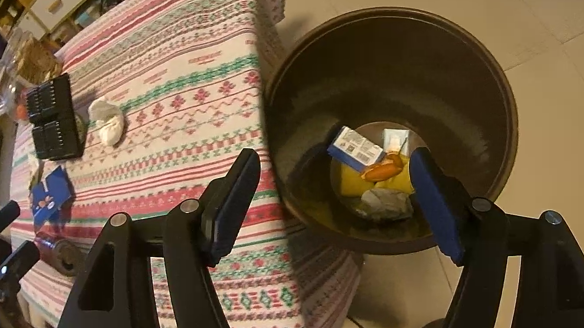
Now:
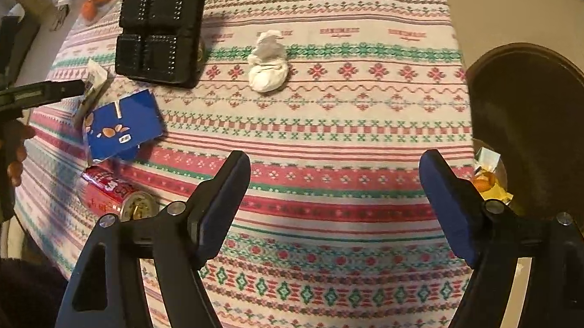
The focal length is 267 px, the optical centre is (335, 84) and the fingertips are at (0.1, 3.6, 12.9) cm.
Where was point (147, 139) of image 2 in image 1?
[63, 201]
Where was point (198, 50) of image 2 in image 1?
[77, 125]
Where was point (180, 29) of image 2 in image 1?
[59, 114]
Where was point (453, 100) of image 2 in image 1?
[241, 107]
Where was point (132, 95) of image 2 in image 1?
[52, 172]
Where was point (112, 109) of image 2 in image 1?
[41, 186]
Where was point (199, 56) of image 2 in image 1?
[80, 129]
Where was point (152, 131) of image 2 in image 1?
[65, 195]
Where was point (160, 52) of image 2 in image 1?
[53, 135]
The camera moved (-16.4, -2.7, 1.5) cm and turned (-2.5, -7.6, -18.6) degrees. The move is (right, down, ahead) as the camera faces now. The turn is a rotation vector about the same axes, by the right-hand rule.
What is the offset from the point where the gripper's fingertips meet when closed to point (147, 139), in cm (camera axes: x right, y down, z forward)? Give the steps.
Same point in image 1: (63, 201)
Lens distortion: too large to triangulate
Depth by eye ≈ 20.7 cm
Right of the camera ≈ -18.1 cm
Down from the camera ≈ 5.2 cm
From the fingertips = (right, down, depth) − fingertips = (-18.1, 5.2, 20.7) − (0.1, 3.6, 12.9) = (-18.2, 1.6, 7.8) cm
Is that point where the fingertips would close? no
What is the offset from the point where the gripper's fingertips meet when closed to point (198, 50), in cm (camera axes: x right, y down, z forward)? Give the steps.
Same point in image 1: (77, 125)
Lens distortion: too large to triangulate
Depth by eye ≈ 25.1 cm
Right of the camera ≈ -14.3 cm
Down from the camera ≈ -3.6 cm
From the fingertips = (right, down, depth) − fingertips = (-14.3, -3.6, 25.1) − (0.1, 3.6, 12.9) = (-14.4, -7.2, 12.2) cm
Is that point where the fingertips would close? no
